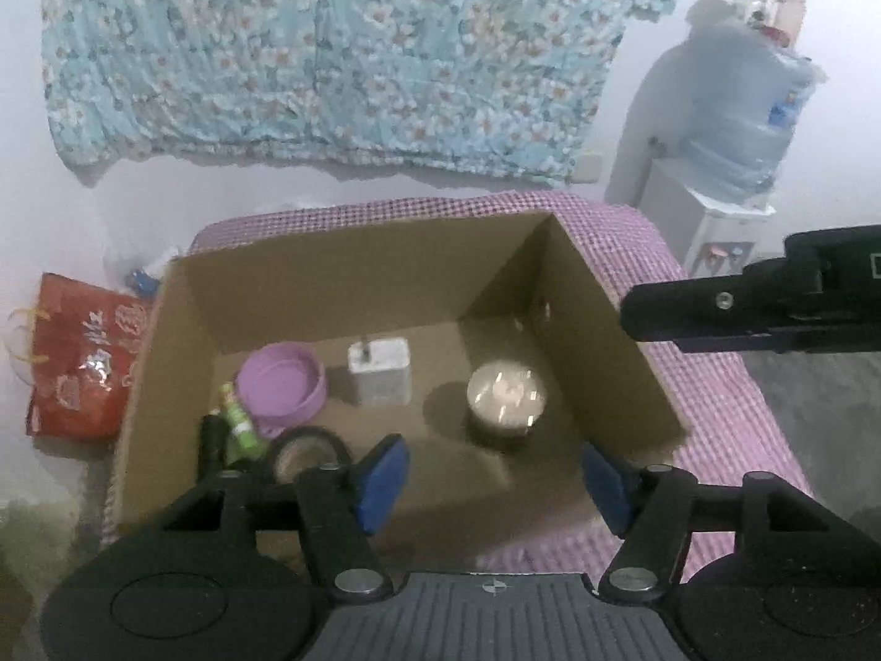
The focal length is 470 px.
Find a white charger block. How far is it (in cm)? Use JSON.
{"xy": [379, 372], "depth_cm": 31.5}
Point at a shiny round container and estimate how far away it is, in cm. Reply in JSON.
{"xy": [506, 403], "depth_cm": 31.6}
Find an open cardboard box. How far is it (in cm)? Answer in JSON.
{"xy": [185, 325], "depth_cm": 28.5}
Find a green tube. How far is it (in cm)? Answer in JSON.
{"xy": [238, 418], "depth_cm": 30.0}
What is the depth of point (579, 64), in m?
0.848
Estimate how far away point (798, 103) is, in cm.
74.8
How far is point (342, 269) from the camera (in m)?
0.332
